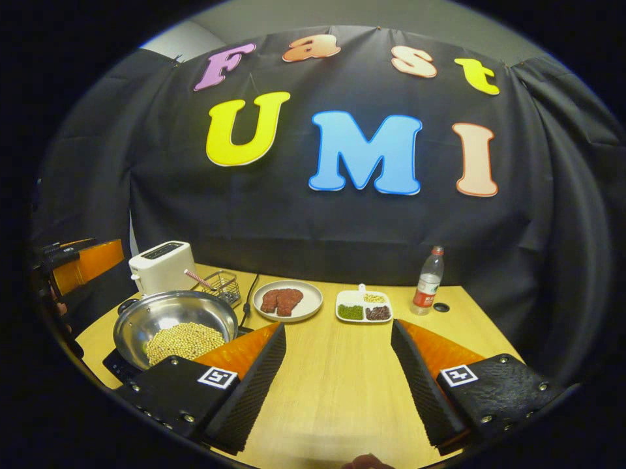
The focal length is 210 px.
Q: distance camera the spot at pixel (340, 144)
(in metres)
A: About 0.598m
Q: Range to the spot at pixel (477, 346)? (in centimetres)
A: About 31.5cm
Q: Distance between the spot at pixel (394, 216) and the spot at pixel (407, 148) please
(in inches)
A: About 9.9in
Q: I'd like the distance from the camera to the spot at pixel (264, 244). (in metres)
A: About 0.722m
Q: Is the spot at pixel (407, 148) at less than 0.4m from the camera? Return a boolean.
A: False
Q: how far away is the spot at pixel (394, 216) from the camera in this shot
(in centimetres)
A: About 61.1cm
